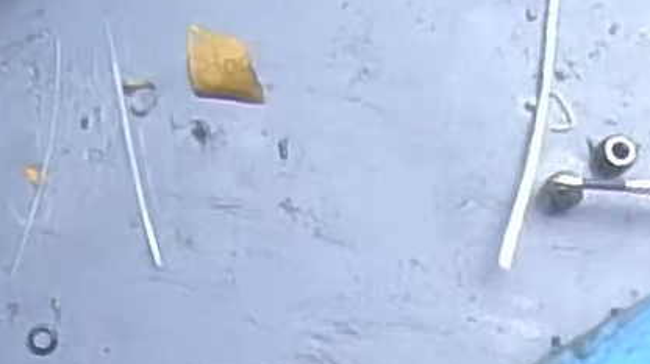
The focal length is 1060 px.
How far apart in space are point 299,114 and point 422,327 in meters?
0.105

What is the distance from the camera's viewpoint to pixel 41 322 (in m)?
0.424

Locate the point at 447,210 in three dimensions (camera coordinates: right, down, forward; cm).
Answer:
(5.2, 1.2, 45.3)

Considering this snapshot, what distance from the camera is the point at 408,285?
443 mm

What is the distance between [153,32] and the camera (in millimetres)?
466

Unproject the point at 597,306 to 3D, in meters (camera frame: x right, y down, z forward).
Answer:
(0.113, 0.052, 0.445)

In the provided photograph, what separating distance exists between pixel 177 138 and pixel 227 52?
0.142 feet

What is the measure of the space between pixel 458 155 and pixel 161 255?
0.442ft

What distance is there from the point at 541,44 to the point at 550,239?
0.297 feet

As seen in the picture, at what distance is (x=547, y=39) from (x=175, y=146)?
17.3cm

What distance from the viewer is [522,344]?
0.437 meters

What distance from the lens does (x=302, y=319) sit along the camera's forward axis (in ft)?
1.423

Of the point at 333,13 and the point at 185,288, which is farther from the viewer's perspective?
the point at 333,13

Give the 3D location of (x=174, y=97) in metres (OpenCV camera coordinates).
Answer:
(-0.066, -0.037, 0.457)

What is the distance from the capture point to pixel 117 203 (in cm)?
44.1

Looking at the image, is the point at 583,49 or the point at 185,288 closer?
the point at 185,288

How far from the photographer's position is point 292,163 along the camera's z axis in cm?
45.4

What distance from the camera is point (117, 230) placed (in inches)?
17.22

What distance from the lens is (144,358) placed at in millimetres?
423
